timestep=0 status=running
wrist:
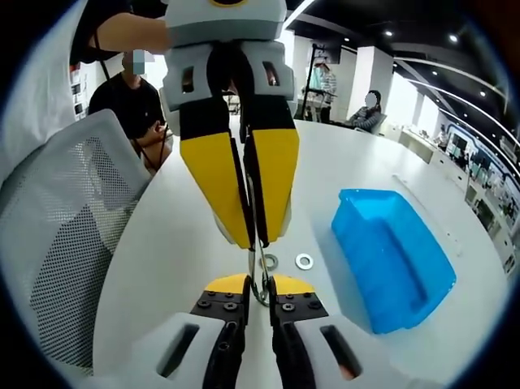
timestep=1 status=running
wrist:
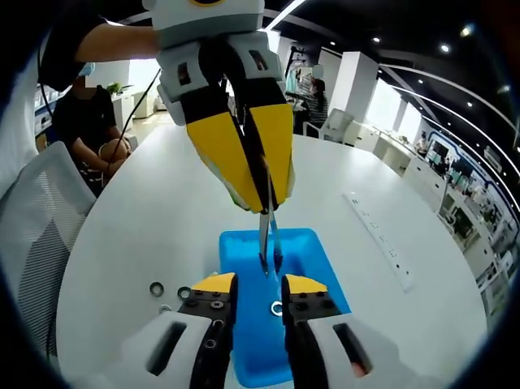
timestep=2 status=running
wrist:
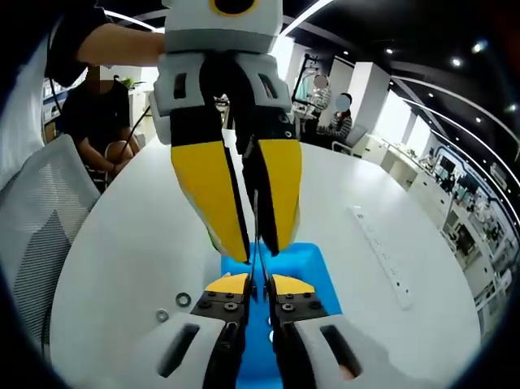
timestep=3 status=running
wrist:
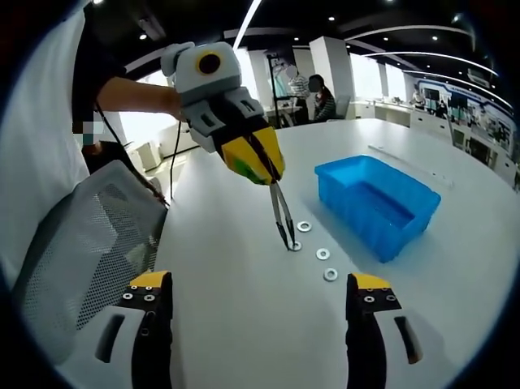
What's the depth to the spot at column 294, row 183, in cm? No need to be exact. About 32 cm
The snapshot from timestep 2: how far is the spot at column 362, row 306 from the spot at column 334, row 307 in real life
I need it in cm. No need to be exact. About 10 cm
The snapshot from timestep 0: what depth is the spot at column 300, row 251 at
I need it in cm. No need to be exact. About 18 cm
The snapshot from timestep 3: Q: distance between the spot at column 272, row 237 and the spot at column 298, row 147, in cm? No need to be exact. About 37 cm
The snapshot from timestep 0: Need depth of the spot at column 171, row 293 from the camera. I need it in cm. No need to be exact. About 12 cm
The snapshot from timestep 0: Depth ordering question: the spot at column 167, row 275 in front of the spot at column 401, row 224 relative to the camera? Yes
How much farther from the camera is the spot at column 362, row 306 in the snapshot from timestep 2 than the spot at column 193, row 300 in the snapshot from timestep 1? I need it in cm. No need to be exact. 12 cm
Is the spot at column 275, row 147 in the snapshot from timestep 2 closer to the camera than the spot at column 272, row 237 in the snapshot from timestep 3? Yes
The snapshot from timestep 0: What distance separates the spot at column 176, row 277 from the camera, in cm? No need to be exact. About 14 cm
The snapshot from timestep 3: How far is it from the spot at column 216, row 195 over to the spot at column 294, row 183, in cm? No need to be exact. About 15 cm
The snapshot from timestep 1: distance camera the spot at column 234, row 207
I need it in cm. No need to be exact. About 30 cm
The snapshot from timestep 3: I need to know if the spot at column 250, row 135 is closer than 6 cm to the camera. No
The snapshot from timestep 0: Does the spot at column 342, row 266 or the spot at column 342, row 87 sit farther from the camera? The spot at column 342, row 87
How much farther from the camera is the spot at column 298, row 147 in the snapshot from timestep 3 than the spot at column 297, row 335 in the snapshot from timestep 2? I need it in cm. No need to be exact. 46 cm
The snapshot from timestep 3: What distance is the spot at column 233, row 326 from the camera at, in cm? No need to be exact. About 12 cm
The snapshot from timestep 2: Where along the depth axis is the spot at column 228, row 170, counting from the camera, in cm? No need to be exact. About 7 cm
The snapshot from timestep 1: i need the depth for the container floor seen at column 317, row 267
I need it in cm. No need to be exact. About 19 cm
